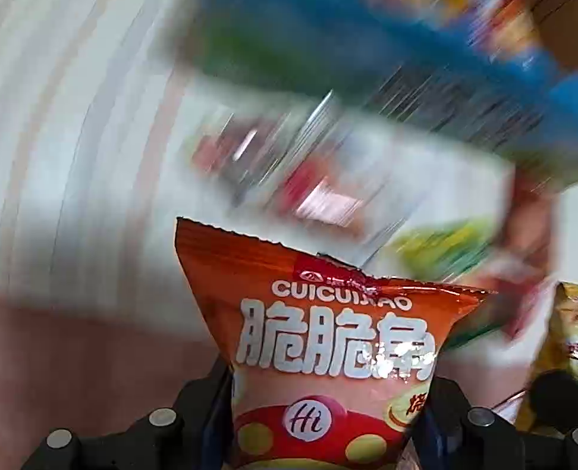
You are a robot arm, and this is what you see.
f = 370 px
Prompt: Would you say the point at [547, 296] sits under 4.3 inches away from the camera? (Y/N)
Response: N

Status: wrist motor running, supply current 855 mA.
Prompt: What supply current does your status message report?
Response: 855 mA

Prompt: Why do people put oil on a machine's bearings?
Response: Oil reduces friction and wear so that the parts turn smoothly.

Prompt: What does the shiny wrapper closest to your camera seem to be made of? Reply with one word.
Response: Plastic

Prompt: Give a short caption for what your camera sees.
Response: Snack packet up close, blurred packages behind

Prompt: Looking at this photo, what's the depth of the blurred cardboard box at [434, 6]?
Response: Estimated at 9.4 inches.

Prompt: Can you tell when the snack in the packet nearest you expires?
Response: No, I can't tell its expiry date from this photo.

